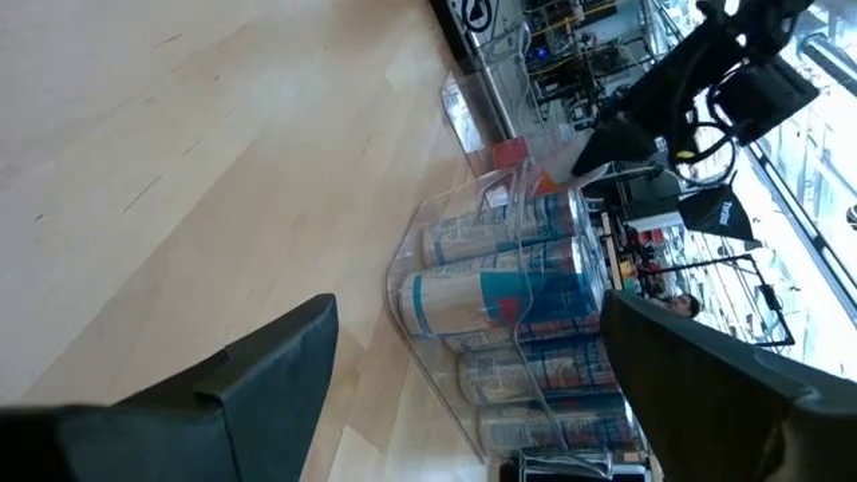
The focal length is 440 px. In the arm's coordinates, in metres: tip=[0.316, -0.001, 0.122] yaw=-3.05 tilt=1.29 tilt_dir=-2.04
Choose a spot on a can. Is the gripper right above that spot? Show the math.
Can: at (474, 234)
Spot straight below the gripper: (147, 376)
Offset right in the image ≈ 0.174 m
Offset up in the image ≈ 0.148 m
Image right, in the arm's axes = (cos(yaw), sin(yaw)) = (cos(-3.05), sin(-3.05)) = (-0.996, -0.091)
Image up, in the arm's axes = (-sin(yaw), cos(yaw)) = (0.091, -0.996)
Move = offset right * image right + offset up * image up = 0.174 * (-0.996, -0.091) + 0.148 * (0.091, -0.996) = (-0.160, -0.163) m
Target = tip + move = (0.316, -0.001) + (-0.160, -0.163) = (0.156, -0.164) m
Distance to move = sqrt((-0.160)^2 + (-0.163)^2) = 0.228 m
Lined up (within 0.02 m)? 0.228 >= 0.02, so no
